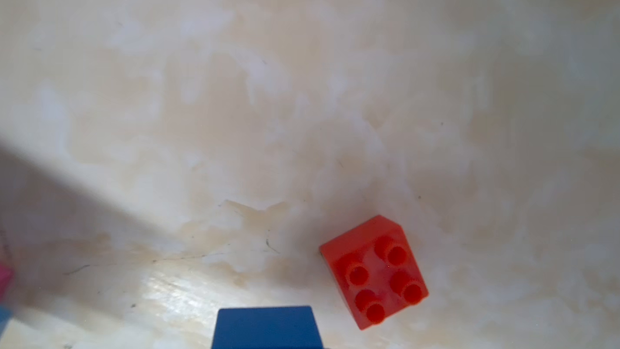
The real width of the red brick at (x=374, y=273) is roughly 31 millimetres.
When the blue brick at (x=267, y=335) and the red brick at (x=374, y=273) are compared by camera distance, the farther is the red brick.
